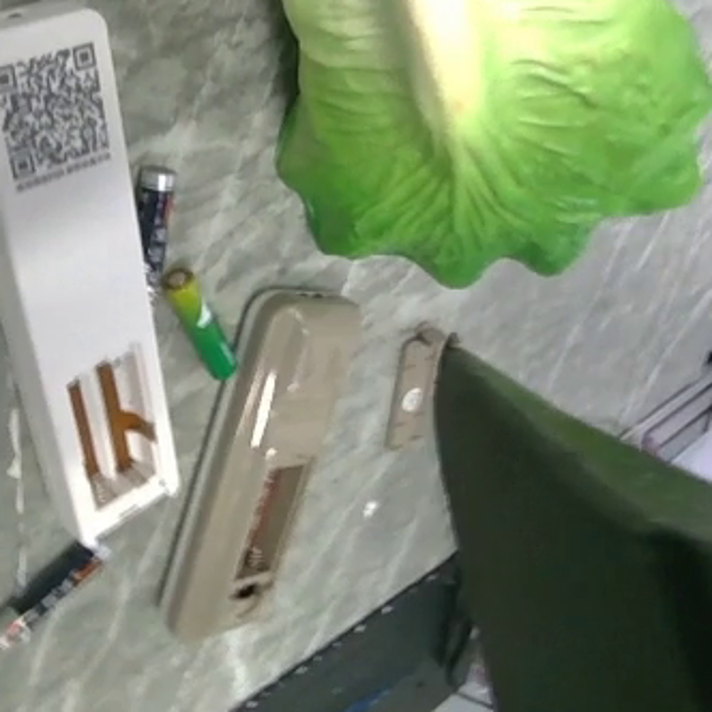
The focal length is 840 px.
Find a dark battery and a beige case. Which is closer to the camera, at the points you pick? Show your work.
Dark battery: pixel (155, 181), depth ~ 23.1 cm
Beige case: pixel (299, 335), depth ~ 27.6 cm
Compare the depths: 23.1 < 27.6
Answer: dark battery
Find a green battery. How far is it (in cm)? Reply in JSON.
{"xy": [198, 320], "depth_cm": 25.6}
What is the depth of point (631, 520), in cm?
7.5
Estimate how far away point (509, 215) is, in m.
0.24
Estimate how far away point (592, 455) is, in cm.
9.4
